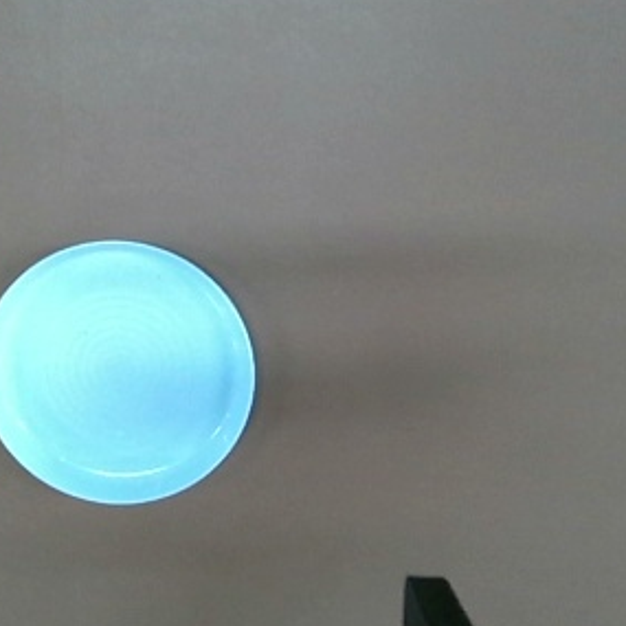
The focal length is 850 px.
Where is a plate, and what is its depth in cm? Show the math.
Pixel: (117, 372)
Opposite edges: (20, 275), (215, 469)
Size in pixels = sqrt((215 - 20)^2 + (469 - 275)^2) = 275 px
Actual size: about 18.9 cm
Depth = focal length * actual size / size in pixels = 850 * 18.9 / 275 = 58.4 cm
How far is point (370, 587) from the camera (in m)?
0.62
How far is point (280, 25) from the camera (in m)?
0.54
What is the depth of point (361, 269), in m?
0.57
